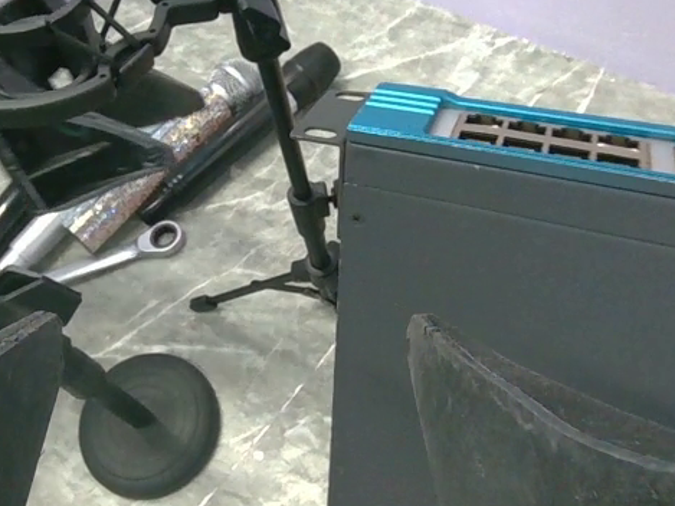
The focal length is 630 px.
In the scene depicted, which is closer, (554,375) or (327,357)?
(554,375)

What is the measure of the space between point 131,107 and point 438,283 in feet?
0.784

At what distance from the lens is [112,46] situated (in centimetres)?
20.9

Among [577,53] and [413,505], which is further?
[577,53]

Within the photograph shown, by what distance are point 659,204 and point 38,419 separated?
174mm

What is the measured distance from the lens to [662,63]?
55.2cm

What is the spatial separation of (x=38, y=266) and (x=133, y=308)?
11.3 centimetres

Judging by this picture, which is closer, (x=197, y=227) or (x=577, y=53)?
(x=197, y=227)

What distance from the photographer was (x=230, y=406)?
470 mm

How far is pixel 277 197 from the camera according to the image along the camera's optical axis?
55.8 centimetres

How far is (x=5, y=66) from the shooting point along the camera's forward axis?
21.1 centimetres

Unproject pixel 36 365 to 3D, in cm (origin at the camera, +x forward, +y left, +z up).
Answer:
(12.4, 6.3, -2.4)

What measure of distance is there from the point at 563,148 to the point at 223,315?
351 mm

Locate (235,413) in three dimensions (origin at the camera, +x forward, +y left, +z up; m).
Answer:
(0.467, 0.078, -0.121)

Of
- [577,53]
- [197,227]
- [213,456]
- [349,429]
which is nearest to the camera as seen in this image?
[349,429]

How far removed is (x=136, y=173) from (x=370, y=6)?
41.9 centimetres

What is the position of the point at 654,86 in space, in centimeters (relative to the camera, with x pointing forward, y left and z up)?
(57.1, -26.9, 14.3)

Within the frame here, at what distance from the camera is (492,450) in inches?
3.84

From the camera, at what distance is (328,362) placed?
479mm

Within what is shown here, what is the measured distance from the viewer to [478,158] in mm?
201

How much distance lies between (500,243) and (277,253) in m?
0.333

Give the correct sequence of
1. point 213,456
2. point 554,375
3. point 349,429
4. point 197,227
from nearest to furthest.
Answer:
point 554,375, point 349,429, point 213,456, point 197,227

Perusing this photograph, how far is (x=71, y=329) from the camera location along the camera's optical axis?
1.687ft
